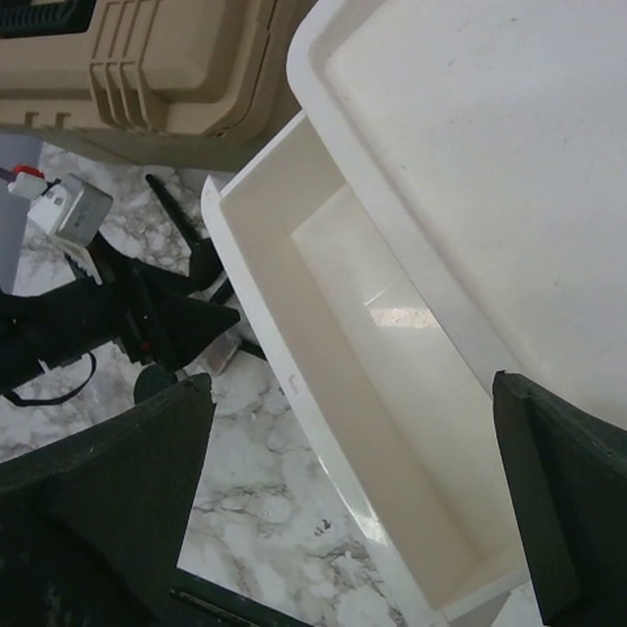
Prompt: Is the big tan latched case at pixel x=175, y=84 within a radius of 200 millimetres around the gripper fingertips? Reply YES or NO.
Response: NO

